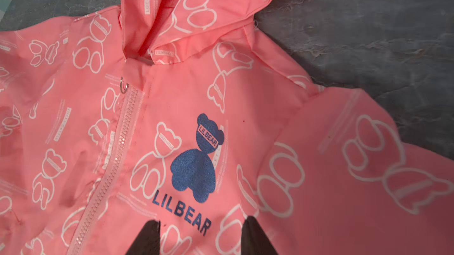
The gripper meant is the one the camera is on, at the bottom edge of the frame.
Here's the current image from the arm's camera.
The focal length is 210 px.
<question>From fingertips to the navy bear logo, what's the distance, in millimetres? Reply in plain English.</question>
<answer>Distance from the fingertips to the navy bear logo: 101 mm.</answer>
